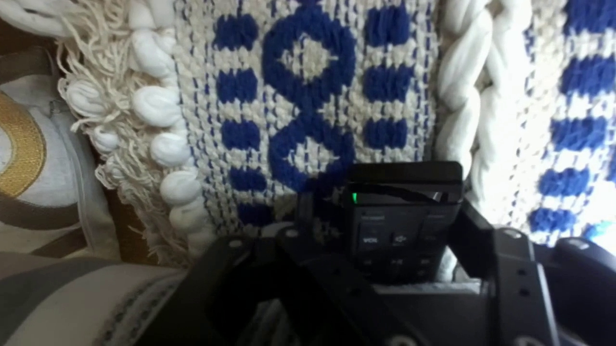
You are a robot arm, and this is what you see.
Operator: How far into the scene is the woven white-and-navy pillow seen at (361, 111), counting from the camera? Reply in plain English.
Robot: Its depth is about 15.1cm.
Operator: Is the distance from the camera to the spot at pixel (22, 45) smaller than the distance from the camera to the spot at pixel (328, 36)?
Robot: no
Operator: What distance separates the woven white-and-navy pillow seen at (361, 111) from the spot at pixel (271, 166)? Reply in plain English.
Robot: It's about 5.0cm.
